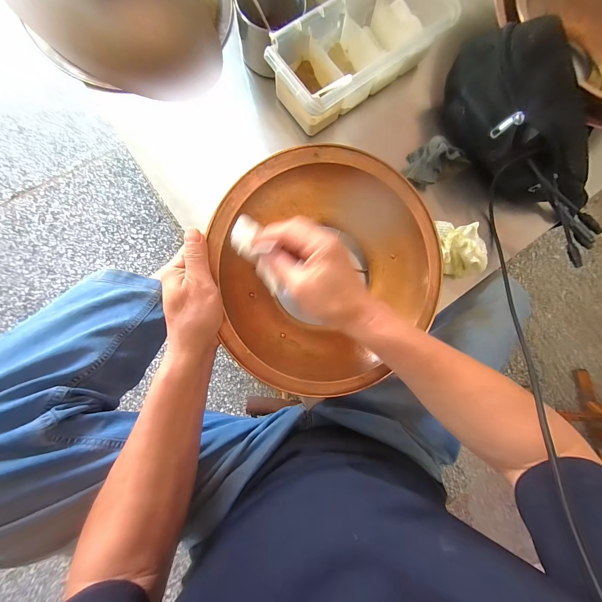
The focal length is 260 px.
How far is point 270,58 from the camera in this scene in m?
0.321

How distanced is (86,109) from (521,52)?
1.086 m

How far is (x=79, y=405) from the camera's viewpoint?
0.282m

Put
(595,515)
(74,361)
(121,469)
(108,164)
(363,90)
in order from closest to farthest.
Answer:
(595,515) < (121,469) < (74,361) < (363,90) < (108,164)

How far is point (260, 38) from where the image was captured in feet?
1.147

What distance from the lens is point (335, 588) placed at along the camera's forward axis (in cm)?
20.1

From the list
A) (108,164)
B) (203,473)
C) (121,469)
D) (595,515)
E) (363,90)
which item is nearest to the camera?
(595,515)

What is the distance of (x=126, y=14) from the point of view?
37.5cm

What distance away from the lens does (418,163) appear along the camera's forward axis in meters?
0.382

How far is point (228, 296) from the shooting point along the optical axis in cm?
30.3

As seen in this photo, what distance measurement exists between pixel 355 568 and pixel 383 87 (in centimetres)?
58.2

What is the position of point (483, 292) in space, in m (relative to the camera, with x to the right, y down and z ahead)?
(0.283, -0.013, 0.400)

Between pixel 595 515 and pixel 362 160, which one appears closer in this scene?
pixel 595 515

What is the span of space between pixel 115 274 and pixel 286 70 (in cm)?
37.4

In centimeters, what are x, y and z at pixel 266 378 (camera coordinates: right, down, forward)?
(-4.1, 9.2, 30.5)

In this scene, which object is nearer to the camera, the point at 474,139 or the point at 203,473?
the point at 203,473

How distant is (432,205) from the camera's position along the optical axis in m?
0.418

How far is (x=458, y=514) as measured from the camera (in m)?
0.816

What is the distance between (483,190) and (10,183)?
1213mm

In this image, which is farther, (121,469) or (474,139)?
(474,139)

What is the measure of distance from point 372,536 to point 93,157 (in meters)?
1.118

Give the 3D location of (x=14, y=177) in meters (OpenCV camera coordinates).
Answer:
(-0.849, -0.366, 0.765)

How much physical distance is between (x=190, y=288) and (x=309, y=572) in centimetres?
26.5
